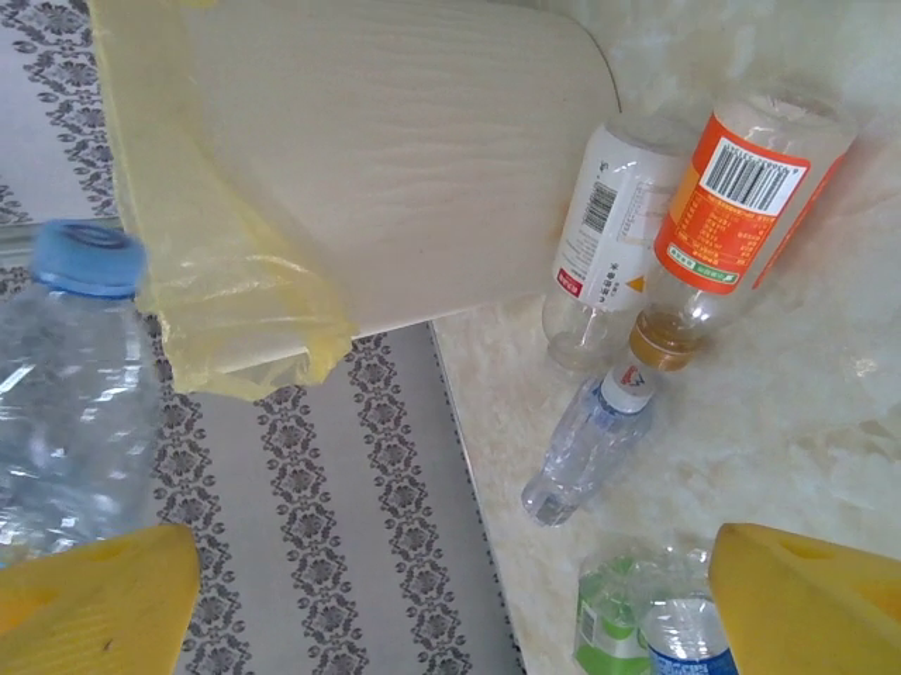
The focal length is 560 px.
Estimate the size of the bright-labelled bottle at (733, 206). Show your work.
Real size ≈ 16.1 cm
Endpoints: (643, 360), (803, 89)
Size in the image = √((803 - 643)² + (360 - 89)²) = 315 px
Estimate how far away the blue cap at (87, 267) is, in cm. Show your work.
Real size ≈ 2.3 cm
Endpoints: (82, 294), (96, 225)
Size in the image = √((96 - 82)² + (294 - 225)²) = 70 px
Distance = focal length · real size / size in the image = 560 · 2.3 / 70 = 18.4 cm
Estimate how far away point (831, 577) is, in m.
0.071
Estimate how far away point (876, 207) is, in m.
0.247
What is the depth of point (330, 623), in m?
0.703
